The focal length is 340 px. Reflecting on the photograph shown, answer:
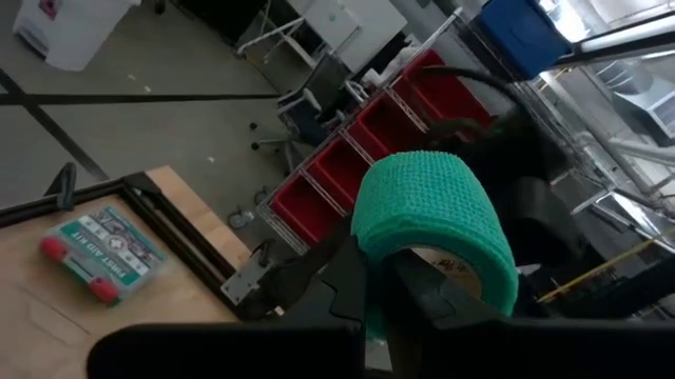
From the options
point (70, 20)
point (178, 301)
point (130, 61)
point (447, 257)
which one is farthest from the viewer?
point (130, 61)

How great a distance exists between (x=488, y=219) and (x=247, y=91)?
4194 mm

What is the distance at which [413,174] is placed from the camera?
111 mm

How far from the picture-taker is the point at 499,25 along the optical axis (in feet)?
5.01

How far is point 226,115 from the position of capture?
3.13 meters

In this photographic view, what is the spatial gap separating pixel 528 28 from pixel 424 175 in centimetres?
176.9

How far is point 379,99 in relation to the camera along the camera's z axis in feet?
6.11

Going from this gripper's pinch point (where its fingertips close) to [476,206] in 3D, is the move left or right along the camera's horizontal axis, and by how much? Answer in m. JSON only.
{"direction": "right", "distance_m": 0.031}

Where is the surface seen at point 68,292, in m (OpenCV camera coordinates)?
(-0.393, 0.145, 0.489)

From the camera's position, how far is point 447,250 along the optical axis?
0.304 feet

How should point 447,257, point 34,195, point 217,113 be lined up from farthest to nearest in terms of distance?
point 217,113, point 34,195, point 447,257

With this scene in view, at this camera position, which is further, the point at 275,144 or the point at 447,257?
the point at 275,144

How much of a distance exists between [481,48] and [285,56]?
357.0 cm

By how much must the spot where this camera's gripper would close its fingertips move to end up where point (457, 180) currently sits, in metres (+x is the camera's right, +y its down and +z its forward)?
(0.028, -0.023, 0.000)

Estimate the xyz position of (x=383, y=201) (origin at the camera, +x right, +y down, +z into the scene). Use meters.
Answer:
(0.013, 0.003, 0.103)

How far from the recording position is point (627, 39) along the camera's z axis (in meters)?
1.88

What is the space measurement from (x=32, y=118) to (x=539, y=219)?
209.6cm

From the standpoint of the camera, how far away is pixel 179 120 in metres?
2.50

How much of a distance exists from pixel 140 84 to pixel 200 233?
7.174ft

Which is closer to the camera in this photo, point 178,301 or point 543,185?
point 543,185

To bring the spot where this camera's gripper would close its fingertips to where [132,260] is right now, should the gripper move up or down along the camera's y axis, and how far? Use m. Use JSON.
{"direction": "down", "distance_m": 0.091}

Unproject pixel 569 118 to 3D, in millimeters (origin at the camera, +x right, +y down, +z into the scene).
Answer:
(2565, -830, 3781)

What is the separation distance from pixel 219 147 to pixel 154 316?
2266mm

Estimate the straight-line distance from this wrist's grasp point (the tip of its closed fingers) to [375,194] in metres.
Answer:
0.02

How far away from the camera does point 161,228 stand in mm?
671

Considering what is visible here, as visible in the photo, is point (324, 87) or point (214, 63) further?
point (214, 63)

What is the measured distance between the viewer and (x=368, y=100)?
1.90m
